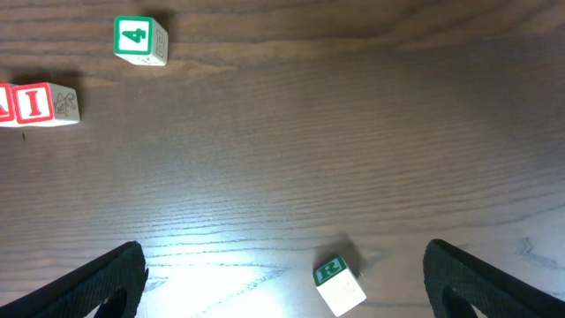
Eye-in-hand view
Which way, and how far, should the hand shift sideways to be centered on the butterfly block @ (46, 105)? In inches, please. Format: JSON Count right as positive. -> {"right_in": -7.2}
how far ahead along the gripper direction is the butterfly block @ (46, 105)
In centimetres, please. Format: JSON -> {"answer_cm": 14.4}
